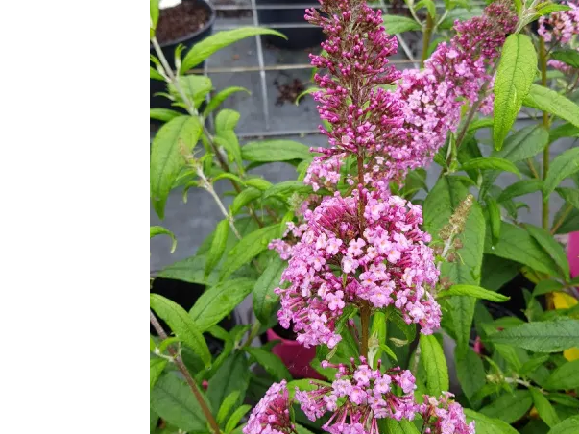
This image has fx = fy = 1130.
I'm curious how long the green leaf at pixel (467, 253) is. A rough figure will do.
4 in.

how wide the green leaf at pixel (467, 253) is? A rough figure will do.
1 in.

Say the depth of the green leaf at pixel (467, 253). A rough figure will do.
28 in.

